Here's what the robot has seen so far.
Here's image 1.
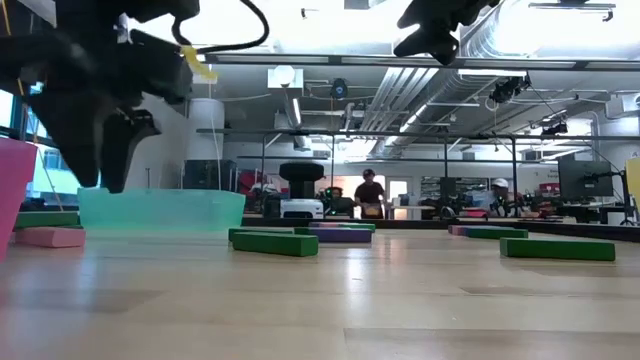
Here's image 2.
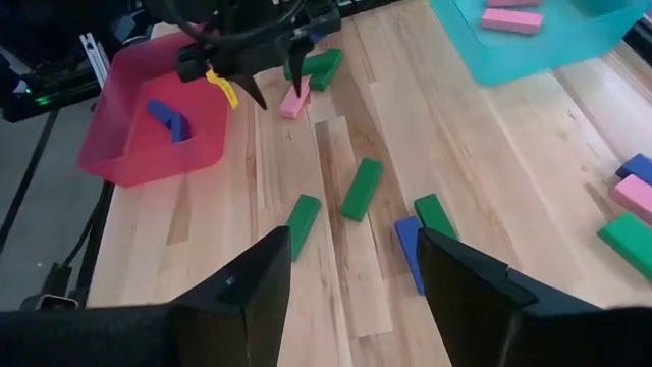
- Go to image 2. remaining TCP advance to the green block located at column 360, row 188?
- Roughly 258 millimetres.
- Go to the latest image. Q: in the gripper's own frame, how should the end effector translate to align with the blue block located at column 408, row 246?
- I'd say 64 millimetres right and 120 millimetres down.
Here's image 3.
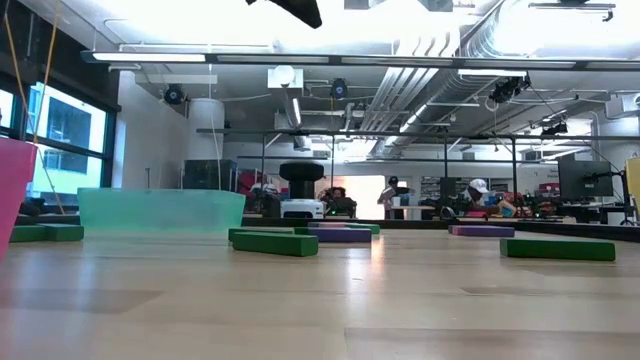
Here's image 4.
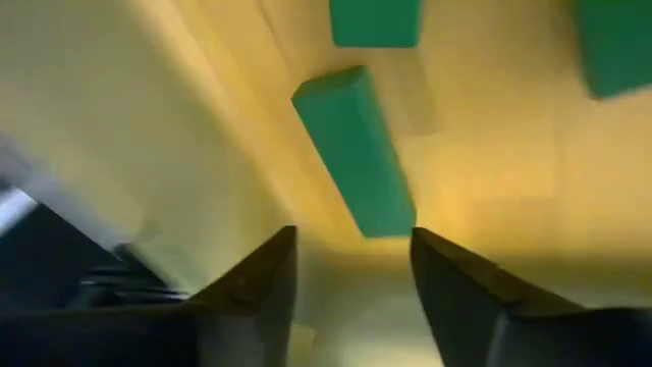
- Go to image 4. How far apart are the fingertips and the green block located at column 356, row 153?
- It measures 33 millimetres.
